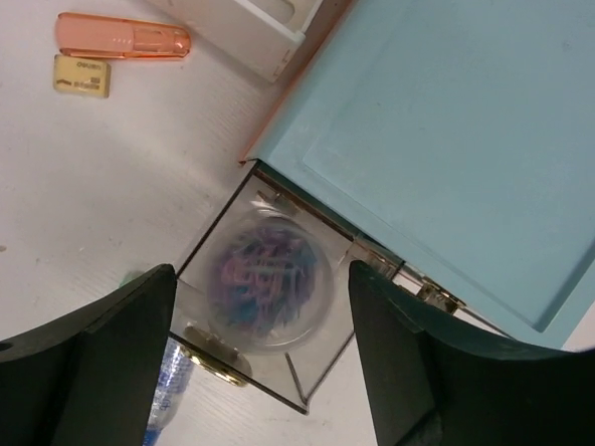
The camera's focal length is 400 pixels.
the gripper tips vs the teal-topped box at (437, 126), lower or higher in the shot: Lower
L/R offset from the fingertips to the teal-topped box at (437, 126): Right 7 centimeters
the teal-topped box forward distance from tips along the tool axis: 5 centimeters
